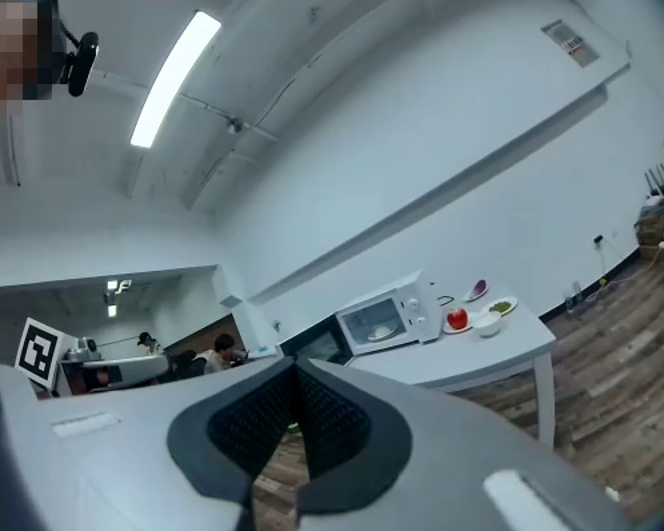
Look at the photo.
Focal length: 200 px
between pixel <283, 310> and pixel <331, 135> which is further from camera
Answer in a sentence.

Measured from the camera, the farther of pixel <283, 310> and pixel <331, 135> is pixel <283, 310>.

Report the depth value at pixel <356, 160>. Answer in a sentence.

From where the picture was taken, pixel <356, 160> is about 1.79 meters away.

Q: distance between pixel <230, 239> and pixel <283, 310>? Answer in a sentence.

The distance separating pixel <230, 239> and pixel <283, 310> is roughly 1.33 meters.

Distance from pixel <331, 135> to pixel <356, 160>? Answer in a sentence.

The Euclidean distance from pixel <356, 160> to pixel <331, 135> measures 0.42 meters.

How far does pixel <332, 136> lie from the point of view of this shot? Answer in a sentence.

From the lens, pixel <332, 136> is about 1.86 meters away.

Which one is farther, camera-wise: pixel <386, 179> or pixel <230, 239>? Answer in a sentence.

Between pixel <386, 179> and pixel <230, 239>, the more distant from the lens is pixel <230, 239>.

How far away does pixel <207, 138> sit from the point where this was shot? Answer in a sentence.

The camera is separated from pixel <207, 138> by 1.85 meters.

